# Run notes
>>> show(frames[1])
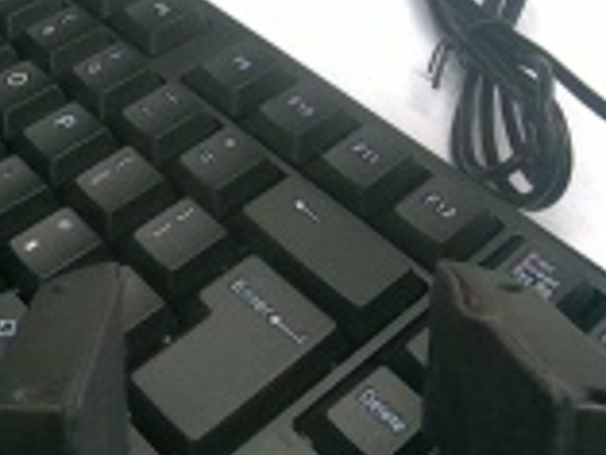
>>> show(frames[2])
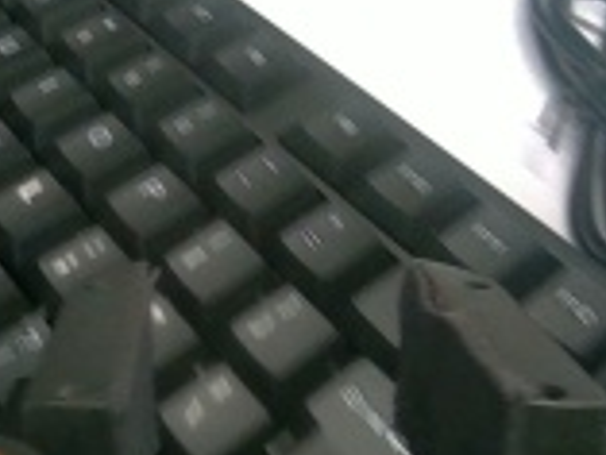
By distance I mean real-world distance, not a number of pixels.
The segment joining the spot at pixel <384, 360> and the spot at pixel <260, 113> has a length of 64 millimeters.
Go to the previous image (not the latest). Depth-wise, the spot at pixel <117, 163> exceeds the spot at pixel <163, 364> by 29 millimeters.
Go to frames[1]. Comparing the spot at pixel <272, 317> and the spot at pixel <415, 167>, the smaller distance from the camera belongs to the spot at pixel <272, 317>.
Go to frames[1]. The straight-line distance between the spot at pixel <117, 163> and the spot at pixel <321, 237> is 44 millimeters.
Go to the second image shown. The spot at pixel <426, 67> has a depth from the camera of 224 millimeters.
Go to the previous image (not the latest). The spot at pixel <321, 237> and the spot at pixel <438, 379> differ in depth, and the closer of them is the spot at pixel <438, 379>.
